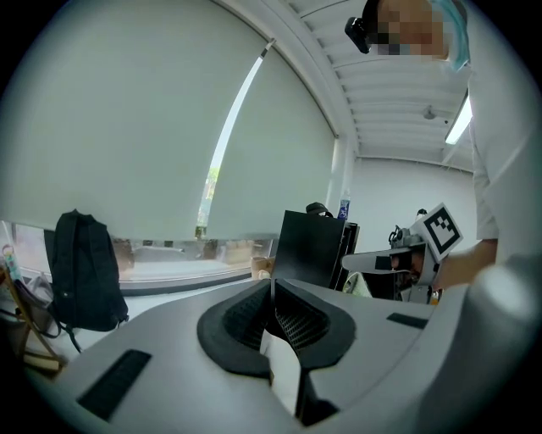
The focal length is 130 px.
(1) which one is more distant the spot at pixel (349, 258) or the spot at pixel (227, 162)
Solution: spot at pixel (227, 162)
(2) In this picture, how far from the camera is the spot at pixel (365, 234) (m)? Just the number.
Solution: 2.406
(3) Looking at this photo, what's the depth of the spot at pixel (223, 194) (m)? Just the number.
Solution: 0.729
(4) Roughly how much farther back than the spot at pixel (339, 214) is the spot at pixel (268, 204) (m)? Just the number.
Solution: 0.215
(5) What is the depth value of the spot at pixel (221, 124) (m)? Just the number.
Solution: 0.628
